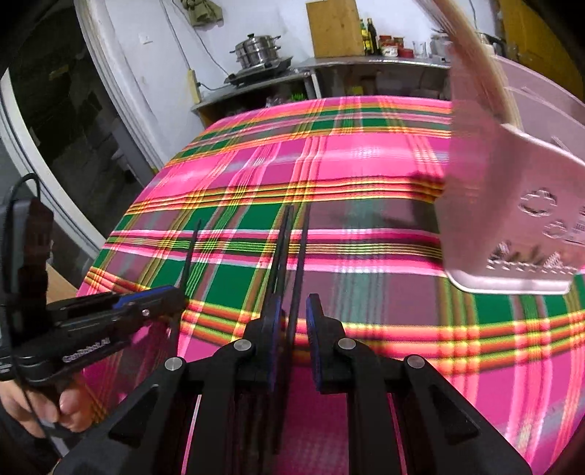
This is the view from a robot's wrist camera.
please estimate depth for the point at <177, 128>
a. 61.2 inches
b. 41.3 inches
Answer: b
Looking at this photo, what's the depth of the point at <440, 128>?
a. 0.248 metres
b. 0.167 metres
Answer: a
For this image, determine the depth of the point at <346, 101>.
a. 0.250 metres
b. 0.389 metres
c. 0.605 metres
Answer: b
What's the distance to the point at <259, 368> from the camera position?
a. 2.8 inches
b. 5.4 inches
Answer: a
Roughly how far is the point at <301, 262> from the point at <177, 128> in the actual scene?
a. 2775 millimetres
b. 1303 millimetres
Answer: b
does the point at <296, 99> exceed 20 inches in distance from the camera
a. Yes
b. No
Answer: a
